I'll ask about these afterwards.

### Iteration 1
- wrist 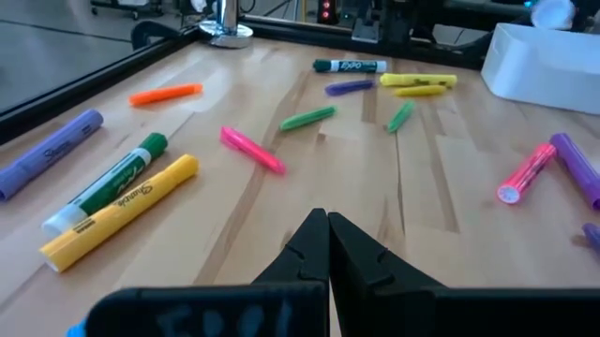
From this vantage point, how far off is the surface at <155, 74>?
about 0.414 meters
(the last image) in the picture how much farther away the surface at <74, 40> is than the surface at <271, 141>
about 2.395 meters
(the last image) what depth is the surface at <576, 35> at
about 0.472 meters

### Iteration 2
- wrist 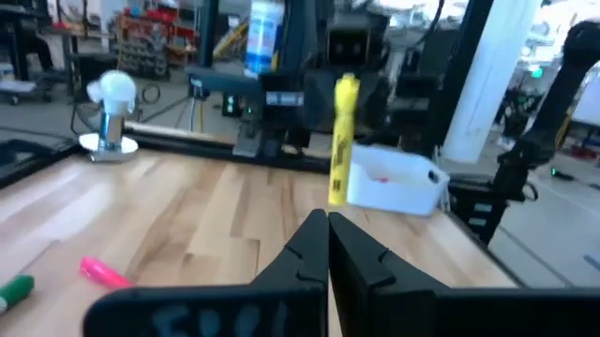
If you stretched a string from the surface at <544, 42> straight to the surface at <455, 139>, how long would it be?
about 1.662 meters
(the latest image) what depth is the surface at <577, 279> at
about 1.976 meters
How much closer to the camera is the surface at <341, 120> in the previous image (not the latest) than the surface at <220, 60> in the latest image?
0.679 meters
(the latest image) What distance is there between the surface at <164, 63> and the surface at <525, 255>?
about 4.955 meters
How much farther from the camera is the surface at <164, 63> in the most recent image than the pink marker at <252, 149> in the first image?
4.295 meters
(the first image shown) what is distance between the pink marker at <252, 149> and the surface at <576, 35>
about 0.548 meters
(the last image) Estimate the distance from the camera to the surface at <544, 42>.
about 3.758 meters
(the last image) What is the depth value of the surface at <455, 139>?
about 3.741 meters
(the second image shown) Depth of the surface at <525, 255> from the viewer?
about 2.159 meters
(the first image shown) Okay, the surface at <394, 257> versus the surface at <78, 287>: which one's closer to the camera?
the surface at <394, 257>
